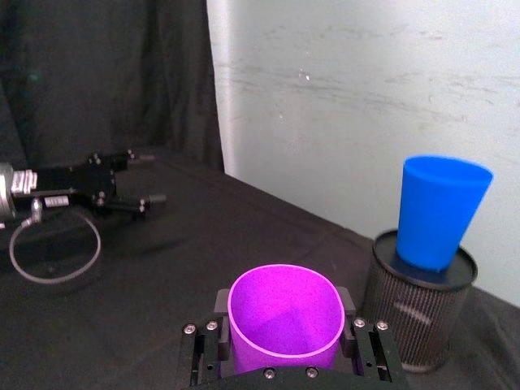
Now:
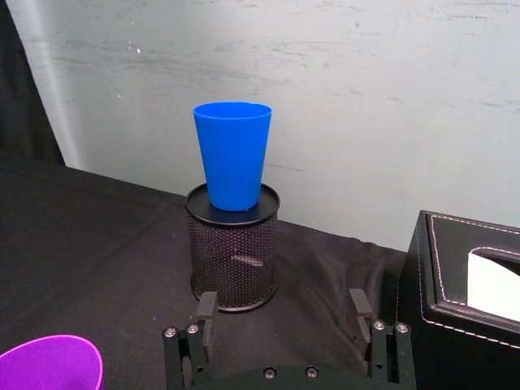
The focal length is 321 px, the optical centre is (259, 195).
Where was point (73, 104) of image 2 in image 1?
[240, 120]
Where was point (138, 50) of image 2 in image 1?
[307, 77]
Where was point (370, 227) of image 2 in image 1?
out of view
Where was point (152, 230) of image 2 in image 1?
[313, 256]
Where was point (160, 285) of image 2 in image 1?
hidden
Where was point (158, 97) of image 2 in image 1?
[317, 121]
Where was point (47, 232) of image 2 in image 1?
[225, 239]
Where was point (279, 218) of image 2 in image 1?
hidden
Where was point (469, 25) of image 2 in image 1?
out of view
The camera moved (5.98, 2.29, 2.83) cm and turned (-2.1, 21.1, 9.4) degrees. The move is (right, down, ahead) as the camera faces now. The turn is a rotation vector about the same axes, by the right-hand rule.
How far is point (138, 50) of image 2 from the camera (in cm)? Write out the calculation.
In image 1: (307, 77)
Lens distortion: small
With the camera's turn undone = (307, 77) rotated by (2.1, -21.1, -9.4) degrees = (166, 64)
Shift in x = 166 - 138 = 28 px
Pixels from centre = 166 - 259 = -93 px
Depth = (focal length * move right - pixels from centre * move ahead) / shift = (321 * 5.98 - (-93) * 2.83) / 28 = (1919.58 - (-263.19)) / 28 = 2182.77 / 28 = 78.0 cm
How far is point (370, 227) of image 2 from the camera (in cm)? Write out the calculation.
In image 1: out of view, so can't triangulate
Depth by eye: about 72.8 cm
